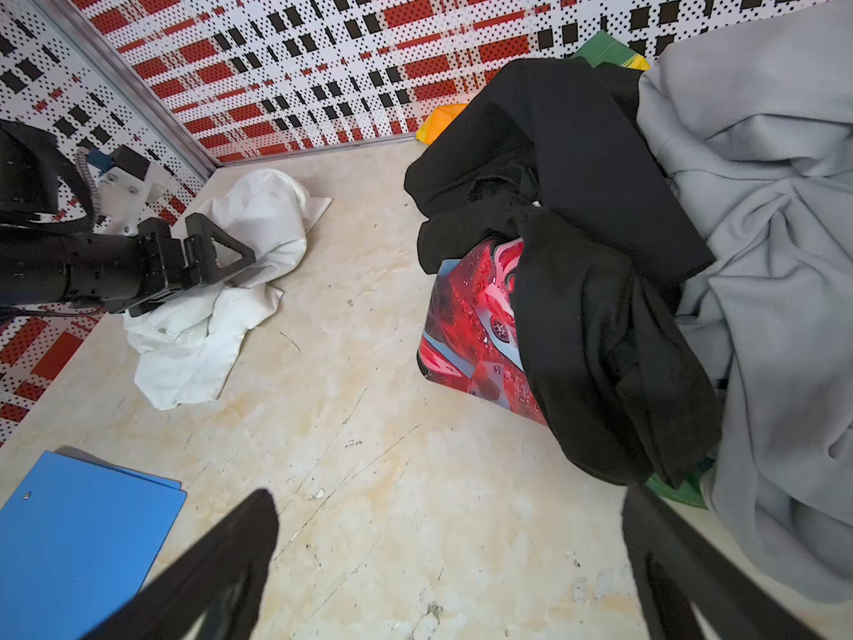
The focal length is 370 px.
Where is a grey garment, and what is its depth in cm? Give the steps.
Position in the image: (810, 115)
Endpoints: (808, 9), (808, 596)
Apparent span = 596 − 9 = 587 px
Actual span ≈ 26.8 cm
Depth = focal length × actual span / apparent span = 370 × 26.8 / 587 = 16.9 cm
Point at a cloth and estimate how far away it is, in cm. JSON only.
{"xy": [186, 339], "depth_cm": 44.8}
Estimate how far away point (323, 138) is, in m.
0.685
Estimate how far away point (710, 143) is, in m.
0.238
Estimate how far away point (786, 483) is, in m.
0.175
